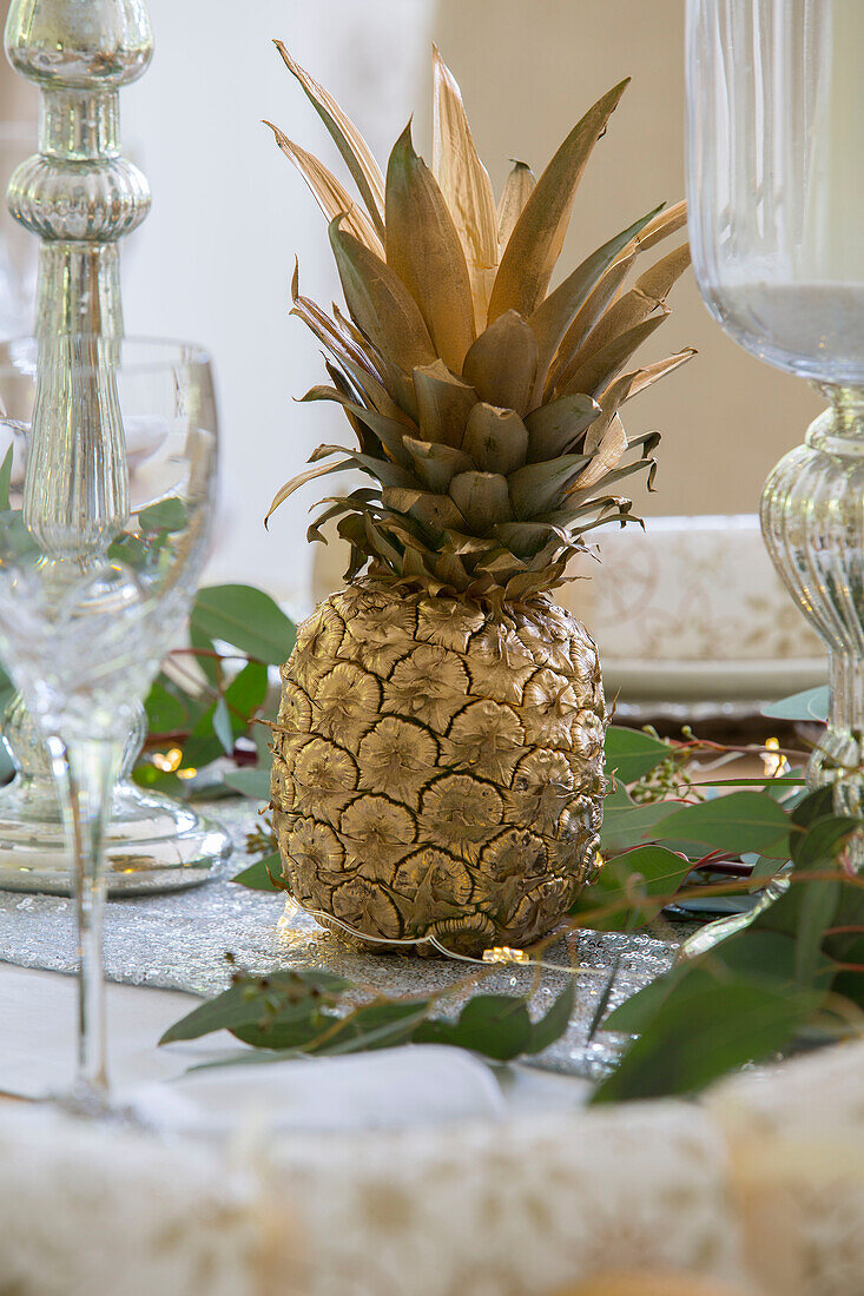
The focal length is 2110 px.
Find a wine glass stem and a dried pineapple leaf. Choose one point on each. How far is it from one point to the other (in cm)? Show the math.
Wine glass stem: at (88, 853), depth ≈ 54.9 cm
Dried pineapple leaf: at (463, 185), depth ≈ 73.8 cm
Difference in the image plane ≈ 23.7 cm
Depth difference = 73.8 − 54.9 = 18.9 cm
Straight-line distance = √(difference in the image plane² + depth difference²) = √(23.7² + 18.9²) = 30.3 cm
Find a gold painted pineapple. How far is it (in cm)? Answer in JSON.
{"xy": [459, 535], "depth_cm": 71.0}
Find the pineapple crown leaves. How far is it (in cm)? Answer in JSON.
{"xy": [475, 357], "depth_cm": 69.5}
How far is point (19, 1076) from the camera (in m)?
0.608
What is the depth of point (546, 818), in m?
0.714
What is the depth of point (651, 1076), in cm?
54.1
